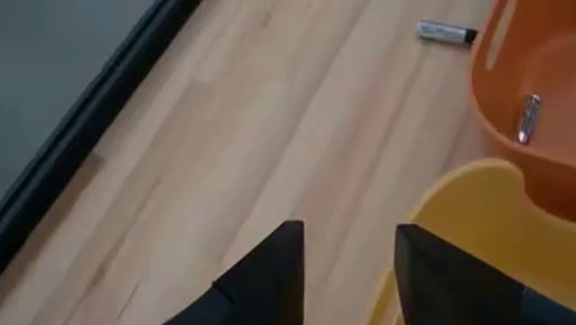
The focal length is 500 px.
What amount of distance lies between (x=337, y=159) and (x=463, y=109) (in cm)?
7.8

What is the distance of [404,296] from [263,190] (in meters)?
0.203

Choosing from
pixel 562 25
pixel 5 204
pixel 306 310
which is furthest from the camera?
pixel 5 204

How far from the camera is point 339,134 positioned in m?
0.301

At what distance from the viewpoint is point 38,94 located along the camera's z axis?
5.608 ft

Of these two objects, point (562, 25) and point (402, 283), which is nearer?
point (402, 283)

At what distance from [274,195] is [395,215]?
71 millimetres

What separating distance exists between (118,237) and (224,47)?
5.95 inches

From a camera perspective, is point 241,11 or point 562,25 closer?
point 562,25

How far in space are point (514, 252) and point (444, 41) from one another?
0.478ft

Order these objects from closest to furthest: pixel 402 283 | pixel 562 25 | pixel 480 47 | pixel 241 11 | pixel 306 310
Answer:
pixel 402 283
pixel 480 47
pixel 306 310
pixel 562 25
pixel 241 11

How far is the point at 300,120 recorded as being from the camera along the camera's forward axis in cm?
31.4

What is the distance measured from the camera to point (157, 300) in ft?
0.924

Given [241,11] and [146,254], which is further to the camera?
[241,11]

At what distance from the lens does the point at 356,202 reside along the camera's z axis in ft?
0.905

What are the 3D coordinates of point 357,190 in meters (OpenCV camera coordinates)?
(0.039, 0.015, 0.279)

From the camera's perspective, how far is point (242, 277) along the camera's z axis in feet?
0.254

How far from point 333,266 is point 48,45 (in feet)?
6.098

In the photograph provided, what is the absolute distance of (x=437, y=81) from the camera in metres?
0.299

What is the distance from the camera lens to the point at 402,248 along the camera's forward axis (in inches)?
3.87

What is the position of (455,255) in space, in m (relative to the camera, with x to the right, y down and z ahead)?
(0.029, 0.016, 0.086)

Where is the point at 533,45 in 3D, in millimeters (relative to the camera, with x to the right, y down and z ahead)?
(140, -67, 281)

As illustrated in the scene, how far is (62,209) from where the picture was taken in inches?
13.12
